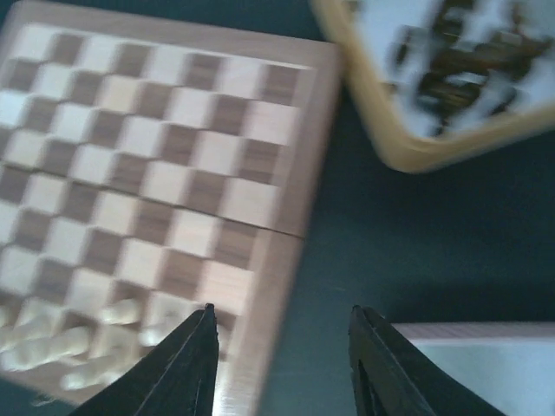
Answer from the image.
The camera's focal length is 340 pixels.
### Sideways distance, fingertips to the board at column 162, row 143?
left by 8.7 centimeters

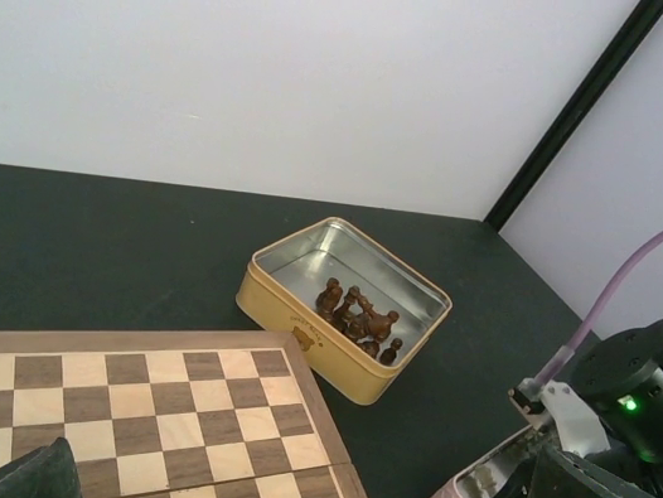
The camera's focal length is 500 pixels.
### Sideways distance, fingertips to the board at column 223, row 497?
left by 5.7 centimeters

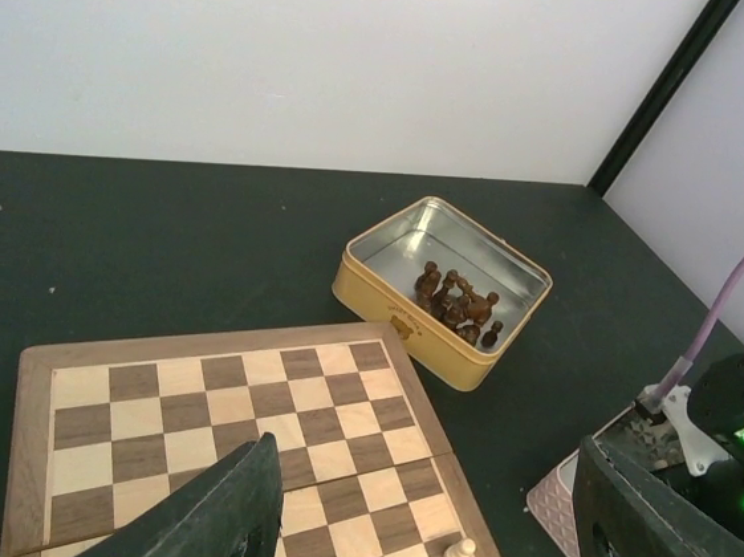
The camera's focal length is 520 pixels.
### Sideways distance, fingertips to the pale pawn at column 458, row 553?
right by 1.8 centimeters

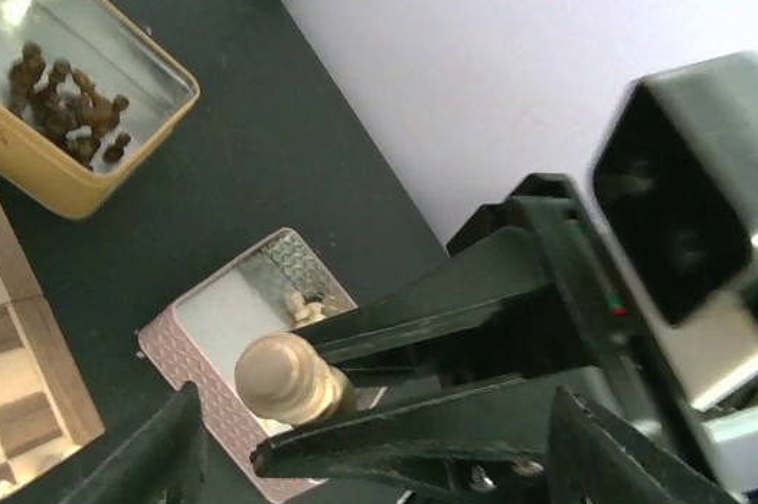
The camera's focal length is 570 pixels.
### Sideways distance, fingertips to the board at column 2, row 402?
left by 21.3 centimeters

